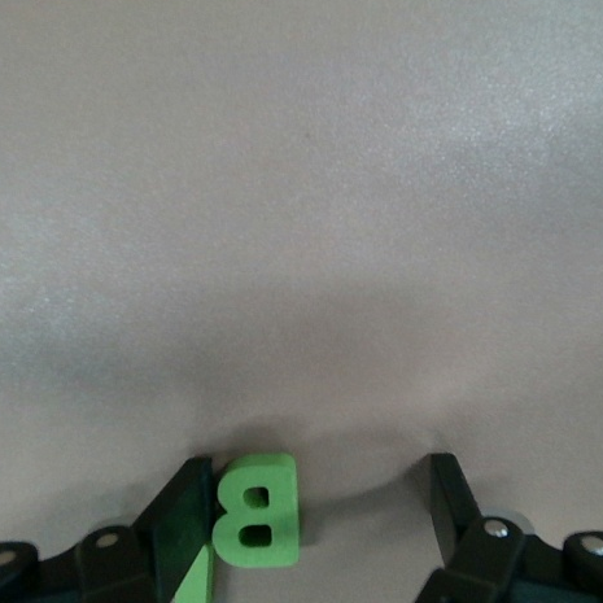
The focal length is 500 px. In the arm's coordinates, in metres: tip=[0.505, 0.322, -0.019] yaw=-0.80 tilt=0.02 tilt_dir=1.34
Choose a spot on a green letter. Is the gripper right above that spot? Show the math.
Green letter: at (257, 534)
Spot straight below the gripper: (321, 476)
Gap right in the picture ≈ -0.018 m
Gap up in the picture ≈ -0.010 m
Picture right, in the arm's axes = (cos(yaw), sin(yaw)) = (cos(-0.80), sin(-0.80)) = (0.697, -0.717)
Picture up, in the arm's axes = (-sin(yaw), cos(yaw)) = (0.717, 0.697)
Move = gap right * picture right + gap up * picture up = -0.018 * (0.697, -0.717) + (-0.010) * (0.717, 0.697) = (-0.020, 0.006) m
New position = tip + move = (0.505, 0.322) + (-0.020, 0.006) = (0.485, 0.328) m
Distance to move = sqrt((-0.020)^2 + 0.006^2) = 0.021 m
Lined up (within 0.02 m)? 0.021 >= 0.02, so no
